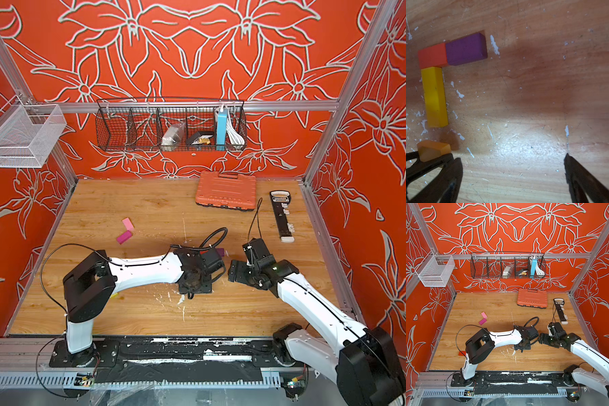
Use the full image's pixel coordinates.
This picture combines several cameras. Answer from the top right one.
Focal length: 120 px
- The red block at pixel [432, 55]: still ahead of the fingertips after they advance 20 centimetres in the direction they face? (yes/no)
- no
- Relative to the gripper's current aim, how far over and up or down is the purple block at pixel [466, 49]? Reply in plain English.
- The lateral and vertical move bringing the gripper in line with the purple block at pixel [466, 49] is 6.6 centimetres left and 7.3 centimetres up.
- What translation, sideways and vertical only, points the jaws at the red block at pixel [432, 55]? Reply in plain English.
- The lateral and vertical move bringing the gripper in line with the red block at pixel [432, 55] is 12.8 centimetres left and 6.3 centimetres up.
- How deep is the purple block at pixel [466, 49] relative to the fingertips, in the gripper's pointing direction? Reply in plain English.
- The along-axis distance from the fingertips to the purple block at pixel [466, 49] works out to 10.7 centimetres.
